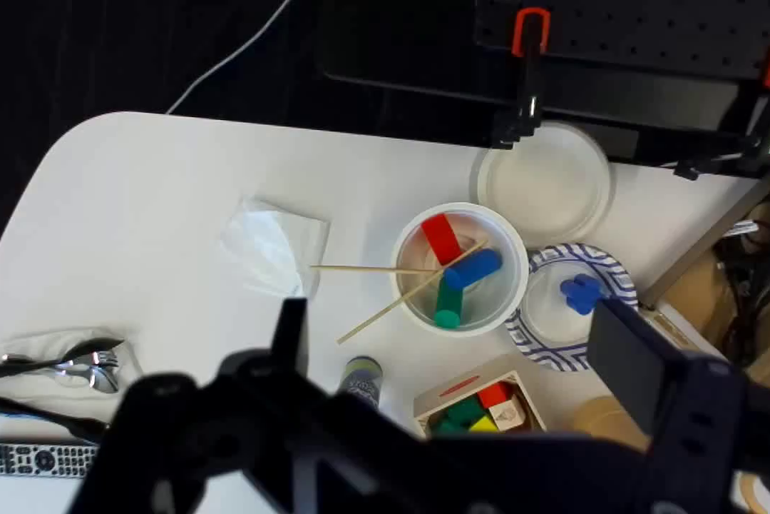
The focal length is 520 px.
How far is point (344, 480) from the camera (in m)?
0.086
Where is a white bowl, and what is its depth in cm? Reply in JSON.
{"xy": [492, 300], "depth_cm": 60.7}
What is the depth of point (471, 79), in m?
0.494
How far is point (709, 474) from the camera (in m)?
0.078
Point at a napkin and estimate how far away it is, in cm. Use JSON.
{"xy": [277, 246], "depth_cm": 64.7}
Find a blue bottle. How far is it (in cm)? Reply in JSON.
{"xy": [362, 381], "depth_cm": 61.5}
